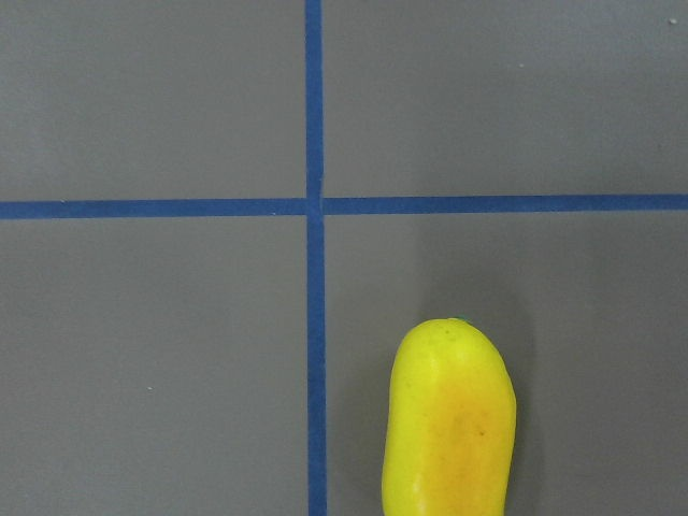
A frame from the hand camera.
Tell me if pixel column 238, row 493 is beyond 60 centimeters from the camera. No.
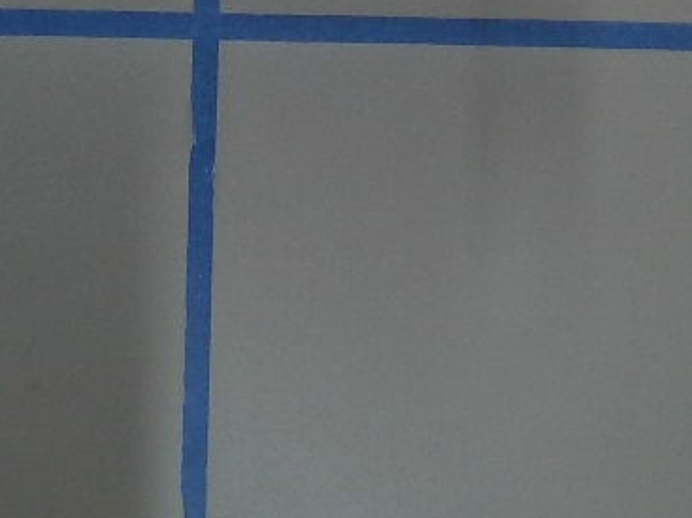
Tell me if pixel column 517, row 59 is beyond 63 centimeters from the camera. No.
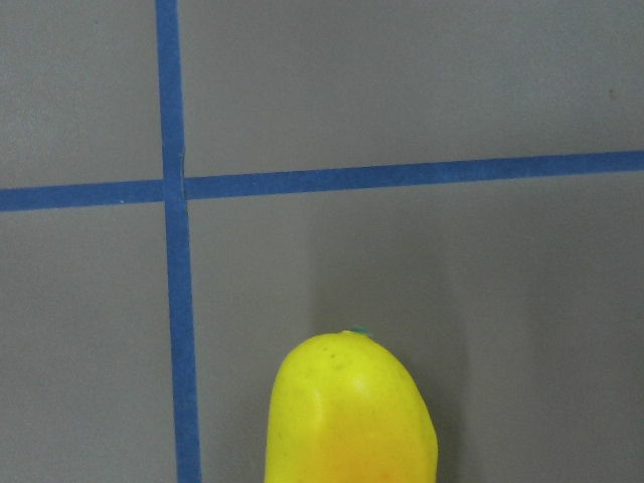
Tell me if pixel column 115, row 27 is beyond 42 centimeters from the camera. No.
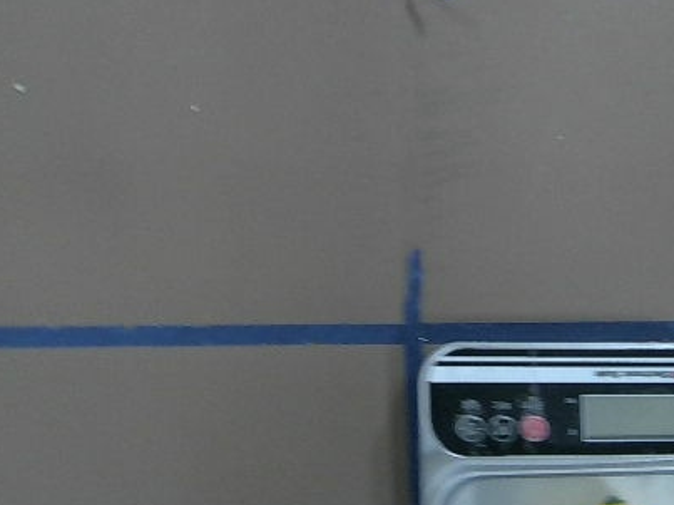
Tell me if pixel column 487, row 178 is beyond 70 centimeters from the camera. No.
